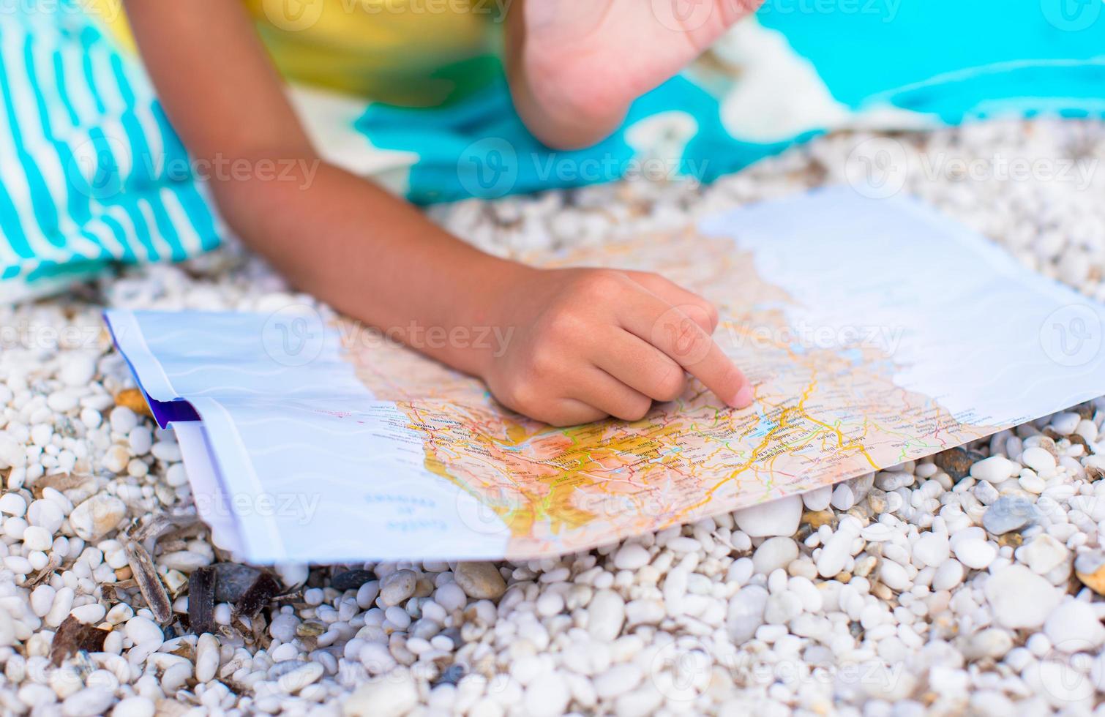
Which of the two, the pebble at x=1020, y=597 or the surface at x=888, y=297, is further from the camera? The more distant is the surface at x=888, y=297.
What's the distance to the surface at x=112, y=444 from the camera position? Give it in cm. It's about 69.7 cm away.
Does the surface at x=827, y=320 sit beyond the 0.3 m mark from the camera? yes
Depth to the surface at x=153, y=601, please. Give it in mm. Looks like 620 mm.
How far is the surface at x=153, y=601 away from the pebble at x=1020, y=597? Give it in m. Looks like 0.409 m.
